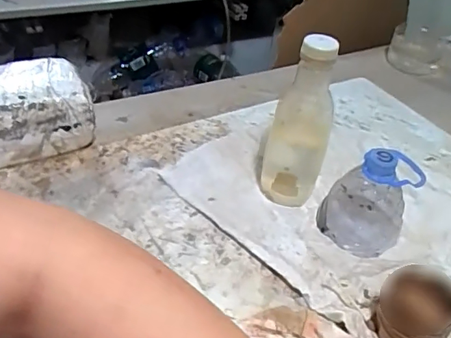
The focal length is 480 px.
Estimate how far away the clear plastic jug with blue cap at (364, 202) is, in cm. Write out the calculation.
Endpoints: (394, 149), (343, 249)
Physical size ≈ 13.5 cm
Apparent size = √((394 - 343)² + (249 - 149)²) = 112 px
Depth = focal length × physical size / apparent size = 480 × 13.5 / 112 = 57.9 cm
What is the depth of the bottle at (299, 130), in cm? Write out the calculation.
Endpoints: (324, 34), (281, 205)
Physical size ≈ 21.8 cm
Apparent size = √((324 - 281)² + (205 - 34)²) = 176 px
Depth = focal length × physical size / apparent size = 480 × 21.8 / 176 = 59.5 cm
